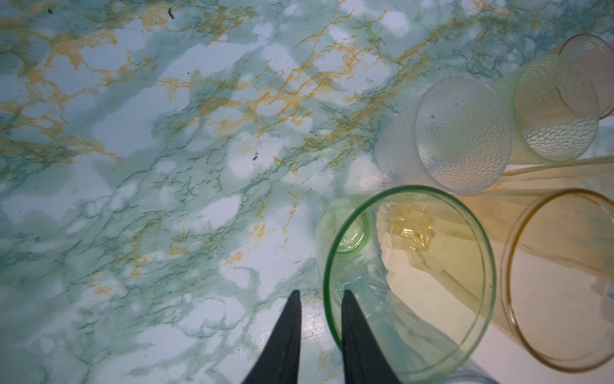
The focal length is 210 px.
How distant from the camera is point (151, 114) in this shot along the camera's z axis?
8.23 inches

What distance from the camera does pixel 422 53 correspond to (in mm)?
256

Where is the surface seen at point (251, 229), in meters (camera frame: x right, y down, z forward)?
(-0.068, 0.047, 0.222)

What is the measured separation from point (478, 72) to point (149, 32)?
0.370 meters

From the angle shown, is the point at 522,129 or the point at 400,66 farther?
the point at 400,66

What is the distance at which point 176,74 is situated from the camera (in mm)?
213

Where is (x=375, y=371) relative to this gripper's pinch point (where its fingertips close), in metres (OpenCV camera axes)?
(0.016, -0.003, -0.038)

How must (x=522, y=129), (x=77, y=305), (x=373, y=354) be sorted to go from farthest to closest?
(x=77, y=305), (x=522, y=129), (x=373, y=354)

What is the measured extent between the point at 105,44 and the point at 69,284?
212 mm

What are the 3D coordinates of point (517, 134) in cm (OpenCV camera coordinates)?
(15.0, -3.2, 16.1)

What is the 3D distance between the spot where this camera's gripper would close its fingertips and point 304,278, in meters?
0.143

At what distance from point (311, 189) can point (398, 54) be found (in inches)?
7.01

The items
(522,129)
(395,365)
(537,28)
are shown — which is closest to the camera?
(395,365)

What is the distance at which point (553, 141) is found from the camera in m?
0.165

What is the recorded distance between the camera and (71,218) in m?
0.197

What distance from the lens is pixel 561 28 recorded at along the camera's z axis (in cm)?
28.9

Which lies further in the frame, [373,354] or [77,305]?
[77,305]

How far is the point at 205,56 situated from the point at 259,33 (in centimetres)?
6.0

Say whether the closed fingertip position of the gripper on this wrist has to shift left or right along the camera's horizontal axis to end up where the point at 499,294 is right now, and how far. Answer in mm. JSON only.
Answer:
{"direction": "right", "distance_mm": 90}

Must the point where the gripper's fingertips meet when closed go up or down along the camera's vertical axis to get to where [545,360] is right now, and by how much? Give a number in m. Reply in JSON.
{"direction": "down", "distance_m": 0.031}

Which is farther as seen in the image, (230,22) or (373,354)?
(230,22)

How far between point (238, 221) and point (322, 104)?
147 mm

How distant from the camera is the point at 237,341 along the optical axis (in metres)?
0.218

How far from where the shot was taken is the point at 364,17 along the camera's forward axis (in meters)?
0.245

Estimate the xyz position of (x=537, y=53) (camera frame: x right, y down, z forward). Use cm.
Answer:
(28.9, -15.6, 28.1)

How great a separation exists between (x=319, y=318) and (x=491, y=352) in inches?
8.63

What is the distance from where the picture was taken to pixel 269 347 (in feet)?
0.212
